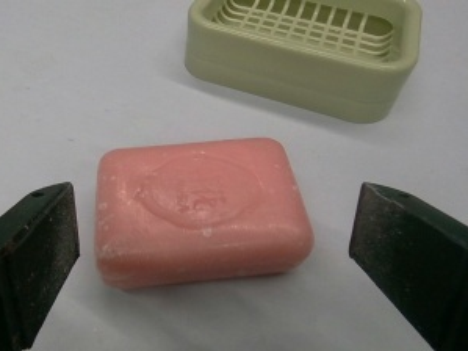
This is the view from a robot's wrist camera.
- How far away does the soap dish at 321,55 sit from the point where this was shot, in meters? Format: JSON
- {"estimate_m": 0.17}
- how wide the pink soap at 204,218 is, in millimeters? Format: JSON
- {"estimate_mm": 74}
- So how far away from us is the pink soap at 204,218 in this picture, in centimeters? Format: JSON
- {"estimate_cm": 12}
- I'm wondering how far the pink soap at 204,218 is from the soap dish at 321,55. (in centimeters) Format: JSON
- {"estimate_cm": 11}
